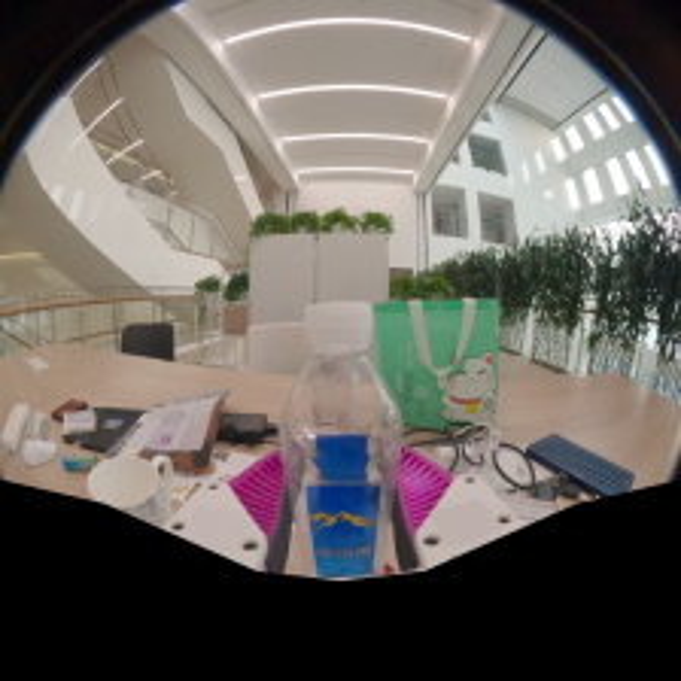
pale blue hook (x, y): Not found.
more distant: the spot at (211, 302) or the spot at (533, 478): The spot at (211, 302).
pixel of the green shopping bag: (445, 345)
